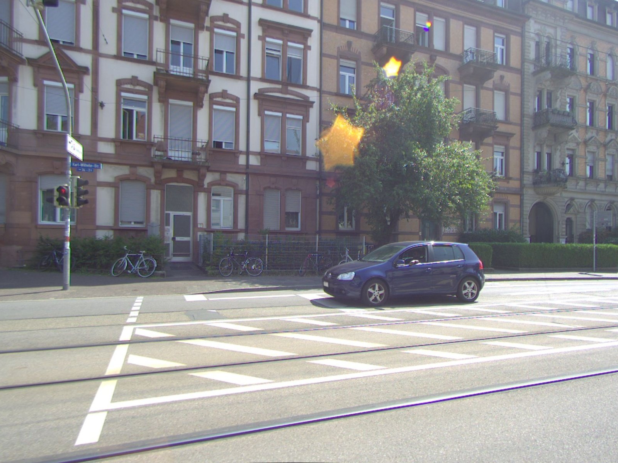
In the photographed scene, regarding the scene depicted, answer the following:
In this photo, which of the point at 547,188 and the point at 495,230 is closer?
the point at 495,230

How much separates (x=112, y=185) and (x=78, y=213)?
180cm

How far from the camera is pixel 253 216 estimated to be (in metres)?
18.9

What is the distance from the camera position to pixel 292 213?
20.4 metres

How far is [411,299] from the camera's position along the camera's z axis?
9.49 m

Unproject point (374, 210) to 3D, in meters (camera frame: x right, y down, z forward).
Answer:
(2.93, -0.93, 17.24)

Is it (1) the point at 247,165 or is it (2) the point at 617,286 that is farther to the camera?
(1) the point at 247,165

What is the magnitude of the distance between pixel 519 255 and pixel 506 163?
31.0 feet

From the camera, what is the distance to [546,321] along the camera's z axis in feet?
23.7

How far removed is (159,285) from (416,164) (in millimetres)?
10269

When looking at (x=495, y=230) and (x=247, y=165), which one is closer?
(x=247, y=165)

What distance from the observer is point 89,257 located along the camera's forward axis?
1419 cm

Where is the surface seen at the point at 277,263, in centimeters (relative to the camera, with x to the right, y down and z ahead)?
(-126, 123, 1503)

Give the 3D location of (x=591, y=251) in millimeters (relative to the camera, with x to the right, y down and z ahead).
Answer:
(14597, 1008, 20209)

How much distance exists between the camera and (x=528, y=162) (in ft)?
86.9

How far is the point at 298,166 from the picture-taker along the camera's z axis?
1982 centimetres

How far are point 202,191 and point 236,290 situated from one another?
8464mm

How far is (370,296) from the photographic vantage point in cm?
977

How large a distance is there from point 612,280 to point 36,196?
23372 millimetres

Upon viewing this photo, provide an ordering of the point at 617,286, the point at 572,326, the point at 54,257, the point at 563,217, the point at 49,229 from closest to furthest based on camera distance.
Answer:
the point at 572,326 < the point at 617,286 < the point at 54,257 < the point at 49,229 < the point at 563,217

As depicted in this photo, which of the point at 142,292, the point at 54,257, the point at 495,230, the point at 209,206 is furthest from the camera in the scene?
the point at 495,230

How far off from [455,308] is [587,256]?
16.3m

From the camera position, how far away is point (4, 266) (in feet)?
48.7
